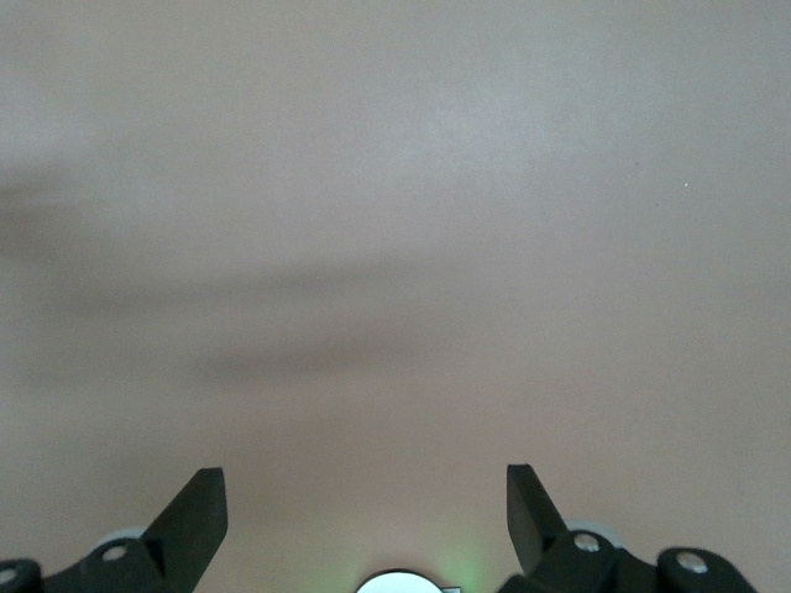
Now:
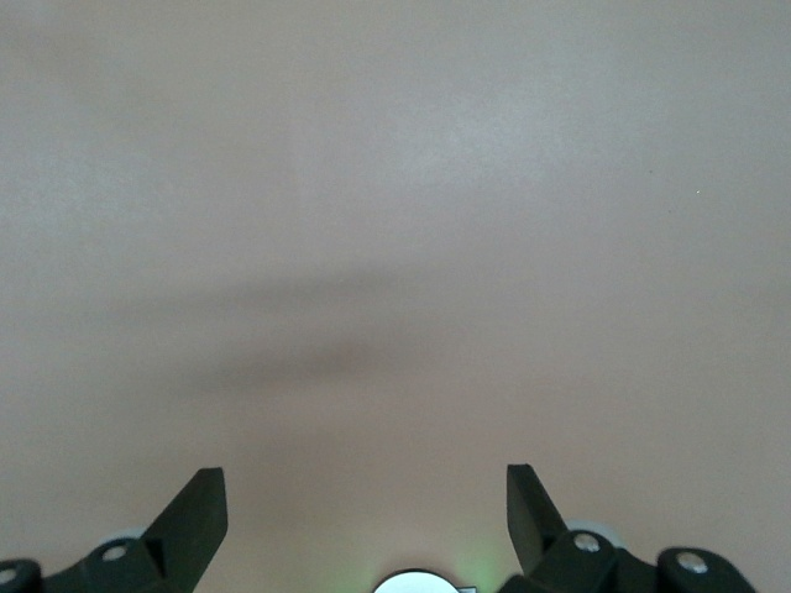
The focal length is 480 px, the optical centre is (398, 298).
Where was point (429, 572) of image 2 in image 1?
[412, 572]
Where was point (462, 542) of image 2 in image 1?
[446, 543]
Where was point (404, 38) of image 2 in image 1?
[380, 26]
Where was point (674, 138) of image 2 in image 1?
[661, 129]
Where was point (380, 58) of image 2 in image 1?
[354, 47]
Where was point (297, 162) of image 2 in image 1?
[271, 156]
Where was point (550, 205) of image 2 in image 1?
[533, 199]
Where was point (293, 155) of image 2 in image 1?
[267, 148]
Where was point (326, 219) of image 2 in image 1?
[302, 214]
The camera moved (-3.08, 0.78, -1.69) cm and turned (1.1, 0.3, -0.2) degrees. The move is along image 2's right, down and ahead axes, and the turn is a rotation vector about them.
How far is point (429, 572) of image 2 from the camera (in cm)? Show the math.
Match in image 1: (412, 572)
Lens distortion: small
Without the rotation = (412, 572) rotated by (-1.1, -0.3, 0.2) degrees = (409, 584)
Disparity in x = 409 − 429 = -20 px
Pixels from centre = 409 − 398 = 11 px
Depth = (focal length × move right − pixels from centre × move ahead) / disparity = (480 × (-3.08) − 11 × (-1.69)) / (-20) = (-1478.4 − (-18.59)) / (-20) = -1459.81 / (-20) = 73.0 cm
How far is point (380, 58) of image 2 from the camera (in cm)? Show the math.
Match in image 1: (354, 47)
Lens distortion: small
Without the rotation = (354, 47) rotated by (-1.1, -0.3, 0.2) degrees = (353, 58)
Disparity in x = 353 − 380 = -27 px
Pixels from centre = 353 − 398 = -45 px
Depth = (focal length × move right − pixels from centre × move ahead) / disparity = (480 × (-3.08) − (-45) × (-1.69)) / (-27) = (-1478.4 − 76.05) / (-27) = -1554.45 / (-27) = 57.6 cm
